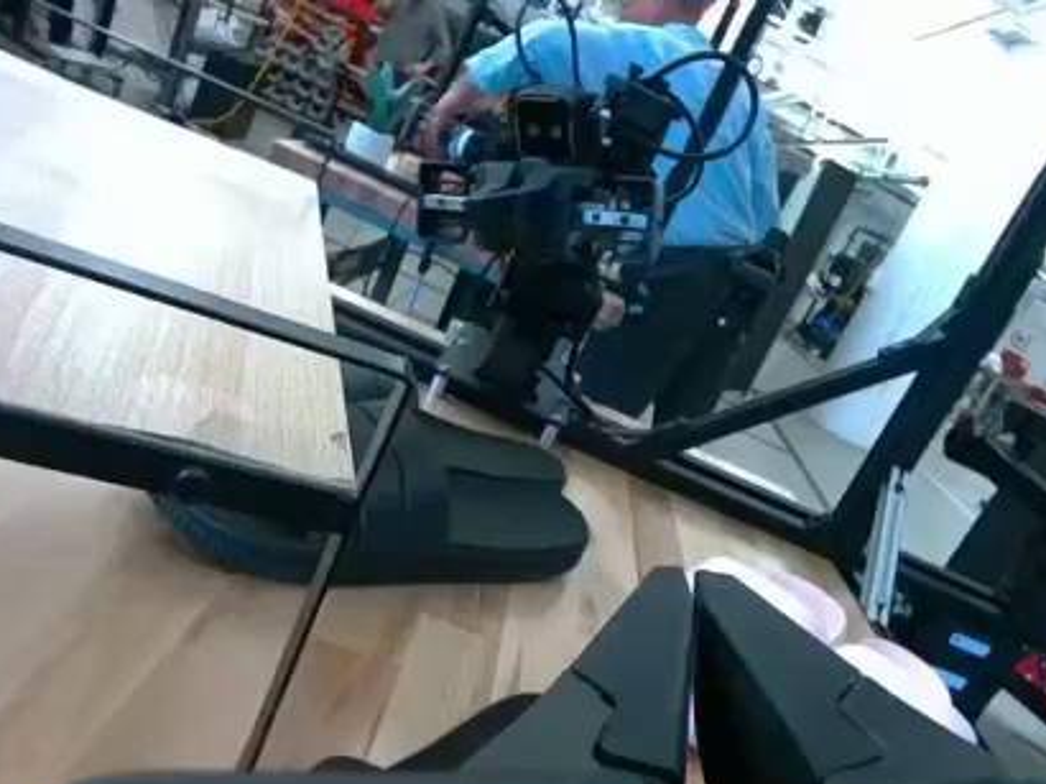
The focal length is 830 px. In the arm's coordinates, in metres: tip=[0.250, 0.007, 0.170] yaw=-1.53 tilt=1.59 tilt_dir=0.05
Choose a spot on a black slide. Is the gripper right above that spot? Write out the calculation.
Black slide: pixel (465, 524)
Going straight down, the gripper lands: below the image
Offset right in the image ~ -0.040 m
Offset up in the image ~ 0.349 m
Image right, in the arm's axes = (cos(yaw), sin(yaw)) = (cos(-1.53), sin(-1.53)) = (0.041, -0.999)
Image up, in the arm's axes = (-sin(yaw), cos(yaw)) = (0.999, 0.041)
Move = offset right * image right + offset up * image up = -0.040 * (0.041, -0.999) + 0.349 * (0.999, 0.041) = (0.347, 0.054) m
Goal = tip + move = (0.250, 0.007) + (0.347, 0.054) = (0.597, 0.061) m
Distance to move = sqrt(0.347**2 + 0.054**2) = 0.351 m
Lined up (within 0.02 m)? 0.351 >= 0.02, so no
